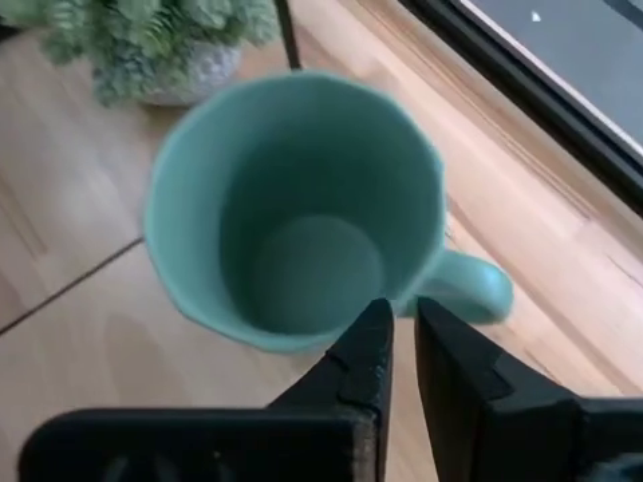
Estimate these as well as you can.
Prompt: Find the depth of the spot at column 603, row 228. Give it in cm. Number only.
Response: 26.4

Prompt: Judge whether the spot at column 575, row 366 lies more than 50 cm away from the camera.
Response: no

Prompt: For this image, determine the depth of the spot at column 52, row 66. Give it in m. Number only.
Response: 0.331

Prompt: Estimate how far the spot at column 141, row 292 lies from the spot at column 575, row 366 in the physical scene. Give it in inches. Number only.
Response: 9.4

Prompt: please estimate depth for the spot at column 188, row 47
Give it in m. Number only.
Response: 0.234

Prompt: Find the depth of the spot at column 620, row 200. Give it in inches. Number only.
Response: 10.6

